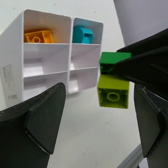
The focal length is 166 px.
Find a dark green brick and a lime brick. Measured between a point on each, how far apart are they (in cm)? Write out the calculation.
Dark green brick: at (112, 59), depth ≈ 17.0 cm
Lime brick: at (113, 96), depth ≈ 17.6 cm
Offset across the image ≈ 3.9 cm
Depth offset = 17.6 - 17.0 = 0.6 cm
Total distance = √(offset across the image² + depth offset²) = √(3.9² + 0.6²) = 3.9 cm
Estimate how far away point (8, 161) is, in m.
0.067
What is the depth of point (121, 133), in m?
0.568
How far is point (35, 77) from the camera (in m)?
0.305
